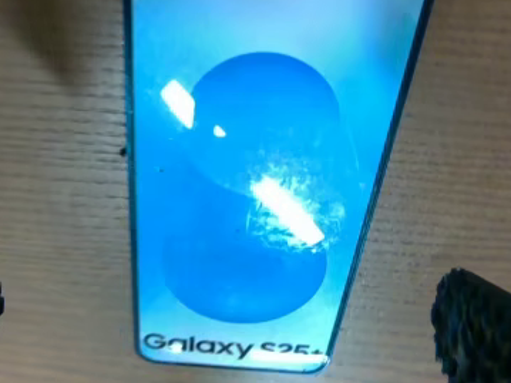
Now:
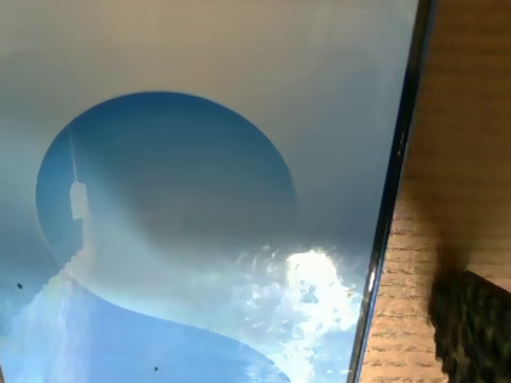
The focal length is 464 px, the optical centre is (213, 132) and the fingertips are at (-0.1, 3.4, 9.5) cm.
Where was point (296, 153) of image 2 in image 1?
[341, 90]
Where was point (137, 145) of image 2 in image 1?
[250, 86]
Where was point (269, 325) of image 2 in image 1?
[314, 202]
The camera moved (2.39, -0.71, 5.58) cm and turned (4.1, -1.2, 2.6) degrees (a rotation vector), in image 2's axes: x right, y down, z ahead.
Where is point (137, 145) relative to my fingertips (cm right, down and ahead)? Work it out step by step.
Same point in image 1: (250, 86)
Lens distortion: small
Without the rotation = (250, 86) rotated by (-4.1, 1.2, -2.6) degrees = (258, 117)
Parallax in x = 258 − 137 = 121 px
Pixels from centre = 258 − 213 = 45 px
Depth = (focal length × move right − pixels from centre × move ahead) ÷ parallax = (464 × 2.39 − 45 × 5.58) ÷ 121 = (1108.96 − 251.1) ÷ 121 = 857.86 ÷ 121 = 7.1 cm
Right of the camera = (x − centre x) × depth ÷ focal length = (137 − 213) × 7.1 ÷ 464 = -1.2 cm
Down from the camera = (y − centre y) × depth ÷ focal length = (145 − 132) × 7.1 ÷ 464 = 0.2 cm
Offset = (right, down, depth) − fingertips = (-1.2, 0.2, 7.1) − (-0.1, 3.4, 9.5) = (-1.1, -3.2, -2.4) cm
Would the fingertips close on that exact spot? no
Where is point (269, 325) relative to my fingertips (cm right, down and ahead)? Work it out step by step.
Same point in image 1: (314, 202)
Lens distortion: small
Without the rotation = (314, 202) rotated by (-4.1, 1.2, -2.6) degrees = (330, 232)
Parallax in y = 232 − 325 = -93 px
Pixels from centre = 232 − 132 = 100 px
Depth = (focal length × move down − pixels from centre × move ahead) ÷ parallax = (464 × (-0.71) − 100 × 5.58) ÷ (-93) = (-329.44 − 558) ÷ (-93) = -887.44 ÷ (-93) = 9.5 cm
Right of the camera = (x − centre x) × depth ÷ focal length = (269 − 213) × 9.5 ÷ 464 = 1.1 cm
Down from the camera = (y − centre y) × depth ÷ focal length = (325 − 132) × 9.5 ÷ 464 = 4.0 cm
Offset = (right, down, depth) − fingertips = (1.1, 4.0, 9.5) − (-0.1, 3.4, 9.5) = (1.2, 0.6, 0.0) cm
Would the fingertips close on that exact spot? yes
